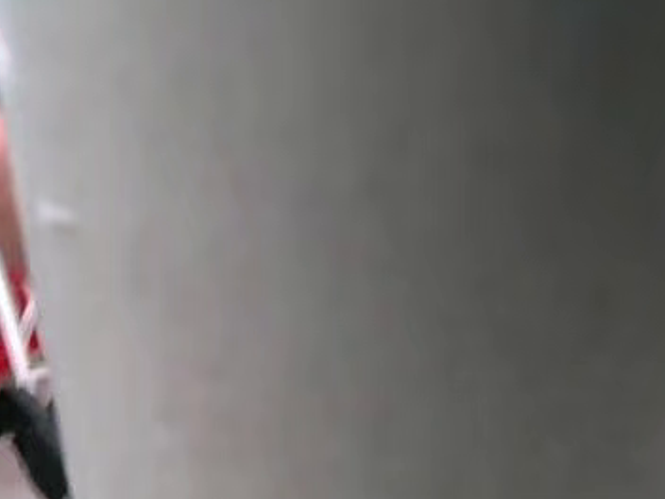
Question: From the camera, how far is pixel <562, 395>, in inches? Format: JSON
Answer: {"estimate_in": 1.9}

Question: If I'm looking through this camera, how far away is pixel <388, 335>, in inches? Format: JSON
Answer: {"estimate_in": 1.8}

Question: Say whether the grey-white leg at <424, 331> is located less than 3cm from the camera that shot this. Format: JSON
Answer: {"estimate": false}

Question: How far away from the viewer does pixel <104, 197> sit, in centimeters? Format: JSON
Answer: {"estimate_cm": 4.9}

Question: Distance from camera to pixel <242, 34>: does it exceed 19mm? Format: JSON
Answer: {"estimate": true}

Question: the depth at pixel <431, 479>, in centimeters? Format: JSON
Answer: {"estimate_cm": 4.9}

